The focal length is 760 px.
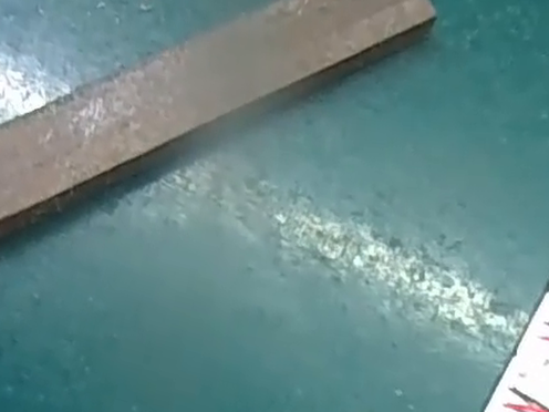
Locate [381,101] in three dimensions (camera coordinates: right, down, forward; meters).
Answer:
(0.040, -0.040, 0.296)

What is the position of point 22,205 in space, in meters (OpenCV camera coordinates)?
(-0.087, 0.000, 0.257)

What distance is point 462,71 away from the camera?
304mm

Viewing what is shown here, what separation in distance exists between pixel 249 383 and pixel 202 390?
0.053 feet

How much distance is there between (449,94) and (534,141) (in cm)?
3.5

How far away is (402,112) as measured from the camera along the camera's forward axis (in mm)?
295

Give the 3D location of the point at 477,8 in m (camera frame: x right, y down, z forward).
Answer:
(0.081, -0.079, 0.315)

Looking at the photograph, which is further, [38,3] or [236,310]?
[38,3]

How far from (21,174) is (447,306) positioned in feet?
0.506

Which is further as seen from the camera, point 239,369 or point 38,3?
point 38,3

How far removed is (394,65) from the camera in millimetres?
302

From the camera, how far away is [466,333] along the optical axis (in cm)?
26.9

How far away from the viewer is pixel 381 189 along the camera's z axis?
283mm

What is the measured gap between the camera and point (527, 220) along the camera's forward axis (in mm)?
281

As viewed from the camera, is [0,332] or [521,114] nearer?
[0,332]

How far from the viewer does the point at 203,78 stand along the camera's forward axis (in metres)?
0.277

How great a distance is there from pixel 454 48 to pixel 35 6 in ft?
0.549

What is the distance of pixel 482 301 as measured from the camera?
27.3 cm

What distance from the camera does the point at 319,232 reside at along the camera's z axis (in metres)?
0.276

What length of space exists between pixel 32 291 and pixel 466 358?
0.150 meters

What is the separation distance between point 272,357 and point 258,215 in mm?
51
